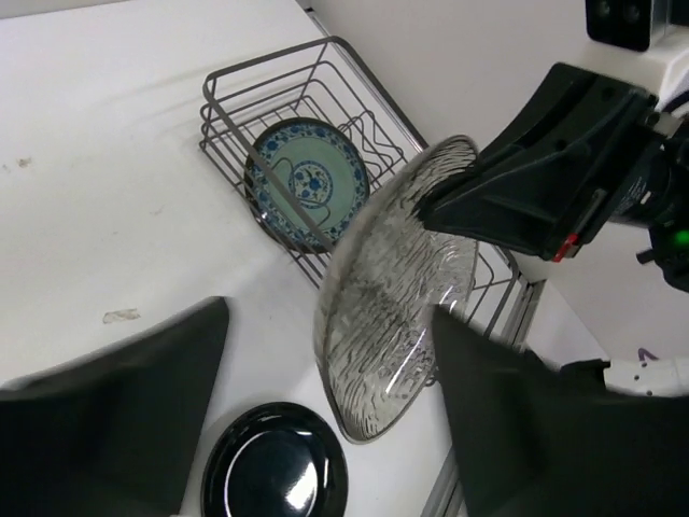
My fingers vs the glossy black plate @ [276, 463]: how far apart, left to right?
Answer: 6.0 centimeters to the left
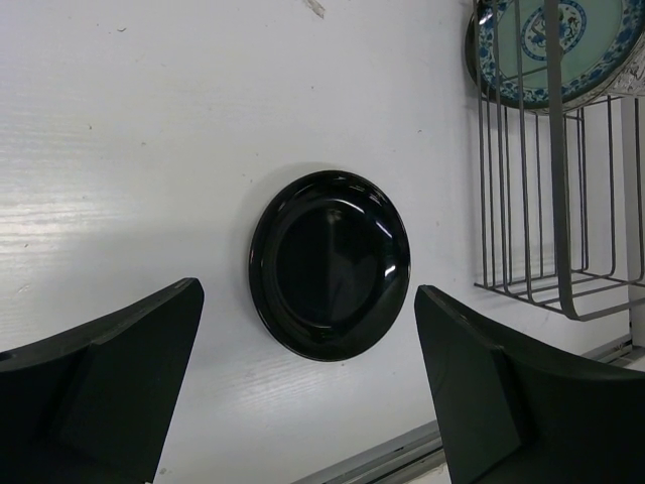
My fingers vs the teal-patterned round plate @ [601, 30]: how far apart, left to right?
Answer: 24.8 centimeters to the right
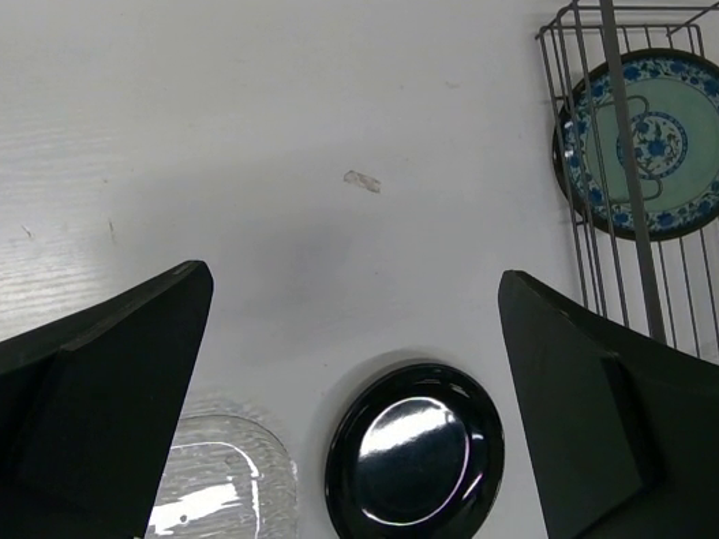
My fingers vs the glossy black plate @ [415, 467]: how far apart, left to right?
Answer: 3.7 centimeters to the right
